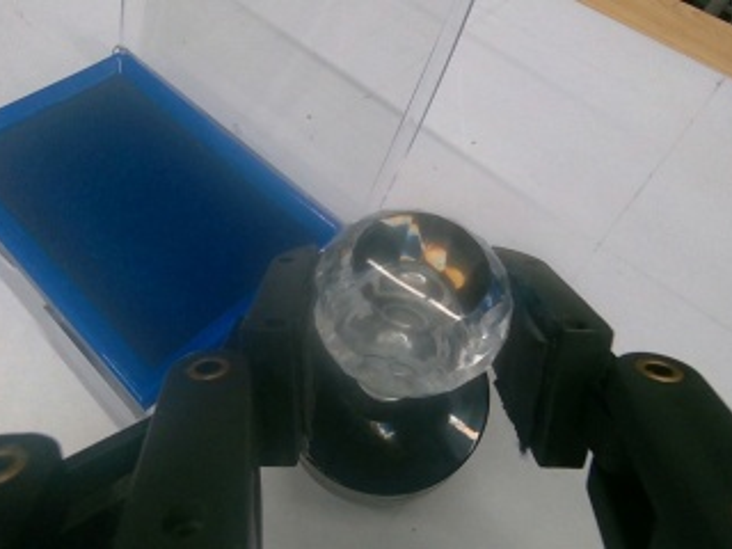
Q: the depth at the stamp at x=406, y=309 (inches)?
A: 3.3 in
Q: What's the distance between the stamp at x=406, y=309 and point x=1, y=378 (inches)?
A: 5.4 in
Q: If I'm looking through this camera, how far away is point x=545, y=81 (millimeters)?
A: 248 mm
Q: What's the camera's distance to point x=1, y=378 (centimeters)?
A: 14.9 cm
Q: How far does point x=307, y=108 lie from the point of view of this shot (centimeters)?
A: 22.3 cm
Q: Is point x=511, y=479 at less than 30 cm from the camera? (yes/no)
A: yes
